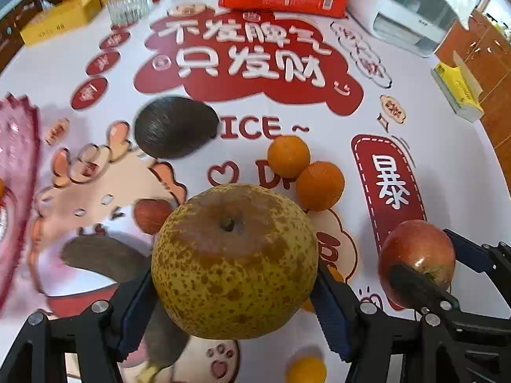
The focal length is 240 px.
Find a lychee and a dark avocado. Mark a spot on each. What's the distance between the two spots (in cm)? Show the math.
Lychee: pixel (150, 216), depth ≈ 17.9 cm
Dark avocado: pixel (174, 132), depth ≈ 19.0 cm
Gap across the image ≈ 7.0 cm
Depth gap = 19.0 − 17.9 = 1.1 cm
Distance = √(gap across the image² + depth gap²) = √(7.0² + 1.1²) = 7.1 cm
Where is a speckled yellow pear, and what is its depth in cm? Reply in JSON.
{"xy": [235, 263], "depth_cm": 7.2}
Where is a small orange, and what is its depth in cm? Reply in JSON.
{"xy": [305, 374], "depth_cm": 13.8}
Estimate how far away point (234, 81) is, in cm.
27.2
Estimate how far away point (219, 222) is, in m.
0.084
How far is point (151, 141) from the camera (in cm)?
18.9
